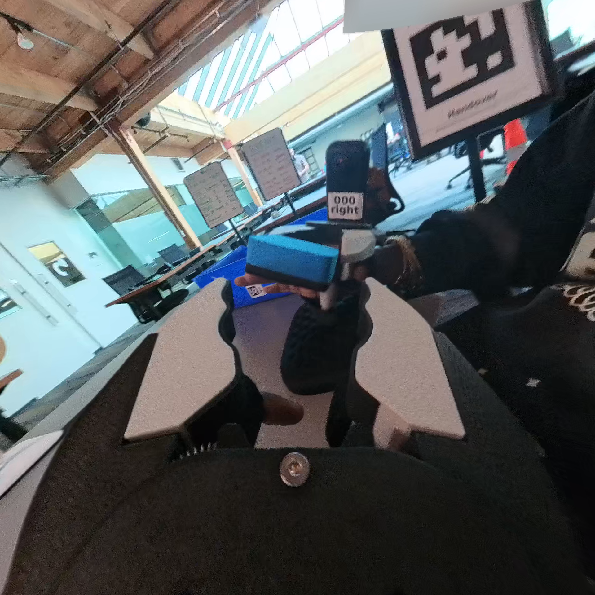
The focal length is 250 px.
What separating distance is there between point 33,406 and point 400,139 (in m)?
7.006

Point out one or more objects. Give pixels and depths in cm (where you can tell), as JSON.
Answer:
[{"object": "black-and-white marker board", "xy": [467, 64], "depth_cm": 47.9}, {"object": "blue bin", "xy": [218, 273]}]

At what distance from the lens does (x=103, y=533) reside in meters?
0.042

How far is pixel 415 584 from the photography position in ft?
0.121

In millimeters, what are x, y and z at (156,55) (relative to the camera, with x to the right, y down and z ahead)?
(-1945, -3356, 3455)

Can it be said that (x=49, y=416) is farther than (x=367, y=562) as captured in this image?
Yes

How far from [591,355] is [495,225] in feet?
0.658

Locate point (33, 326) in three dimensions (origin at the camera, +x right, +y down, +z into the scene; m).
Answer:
(-3.983, 0.432, 3.759)

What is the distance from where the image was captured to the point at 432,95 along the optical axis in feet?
1.664

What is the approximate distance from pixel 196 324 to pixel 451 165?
4981mm

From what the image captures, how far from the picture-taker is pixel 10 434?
143.6 cm

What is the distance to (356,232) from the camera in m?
0.220

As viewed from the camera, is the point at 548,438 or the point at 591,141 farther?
the point at 591,141

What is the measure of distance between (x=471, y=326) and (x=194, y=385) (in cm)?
25.1

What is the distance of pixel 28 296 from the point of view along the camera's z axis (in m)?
3.832

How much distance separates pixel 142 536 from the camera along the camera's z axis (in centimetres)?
4.1

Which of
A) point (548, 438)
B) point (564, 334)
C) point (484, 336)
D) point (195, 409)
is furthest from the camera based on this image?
point (484, 336)

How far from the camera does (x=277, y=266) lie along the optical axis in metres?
0.139
